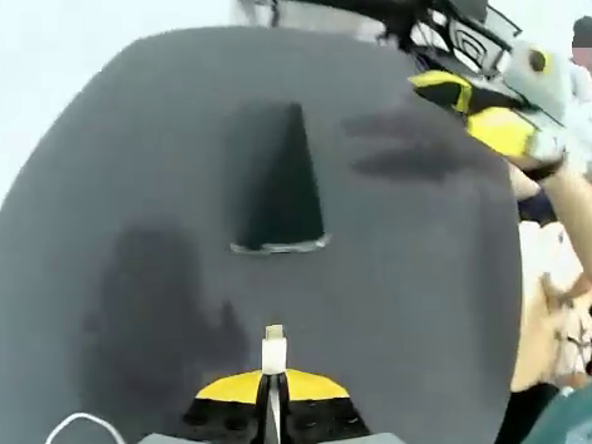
Which one is farther, camera-wise: pixel [326, 408] or pixel [105, 391]? Answer in a sentence. Answer: It would be pixel [105, 391].
How far does the camera sit from pixel [83, 345] in cm? Tell me briefly. Answer: Somewhere near 15 cm.
I'd like to know which is nearer the camera: pixel [59, 118] or pixel [111, 356]. Answer in a sentence. Answer: The closer one is pixel [111, 356].
Can you tell if pixel [203, 103] is more than 20 cm away from the camera? Answer: yes
How far does the camera sit from pixel [99, 79] in cm? Tell me briefly. Answer: About 32 cm.
Distance from pixel [326, 408] to pixel [203, 103] in cm? Answer in a sentence. Answer: It's about 30 cm.
